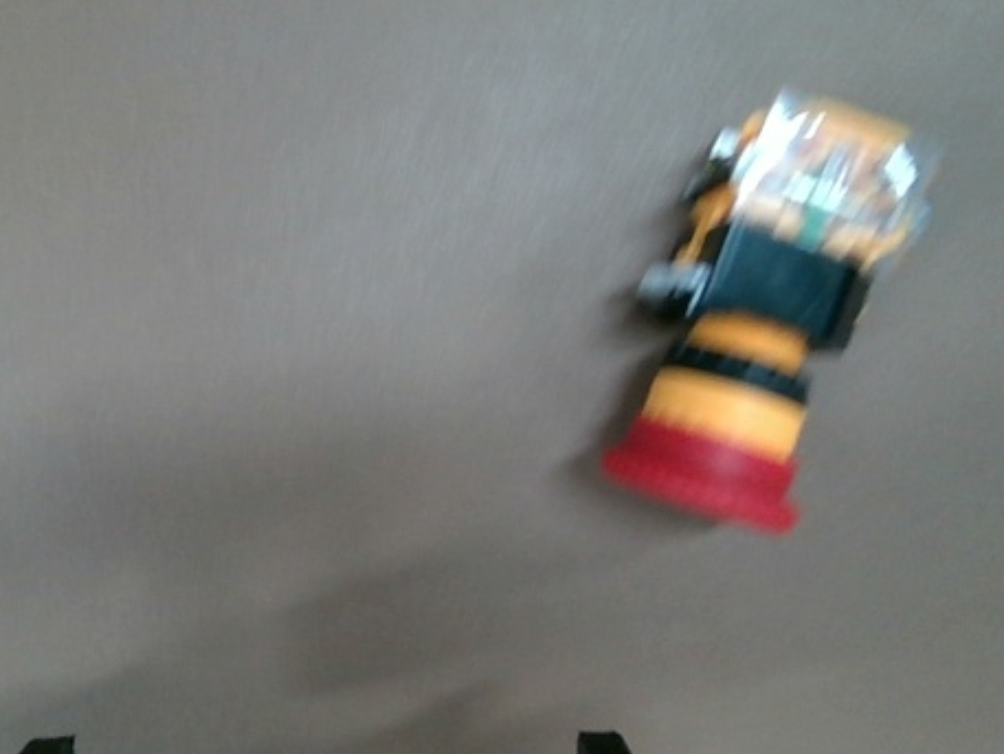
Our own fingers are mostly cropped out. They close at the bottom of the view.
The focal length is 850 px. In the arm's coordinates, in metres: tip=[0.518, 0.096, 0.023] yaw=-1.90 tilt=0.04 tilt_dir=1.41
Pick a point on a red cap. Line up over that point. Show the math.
Red cap: at (708, 475)
Where the gripper would land: (339, 688)
Error right in the picture ≈ 0.071 m
Error up in the picture ≈ 0.053 m
Picture right, in the arm's axes = (cos(yaw), sin(yaw)) = (cos(-1.90), sin(-1.90)) = (-0.323, -0.946)
Picture up, in the arm's axes = (-sin(yaw), cos(yaw)) = (0.946, -0.323)
Move = error right × picture right + error up × picture up = 0.071 × (-0.323, -0.946) + 0.053 × (0.946, -0.323) = (0.027, -0.084) m
Target = tip + move = (0.518, 0.096) + (0.027, -0.084) = (0.545, 0.012) m
Length of the move = √(0.027² + (-0.084)²) = 0.088 m
Already lined up (within 0.02 m)? 0.088 ≥ 0.02, so no
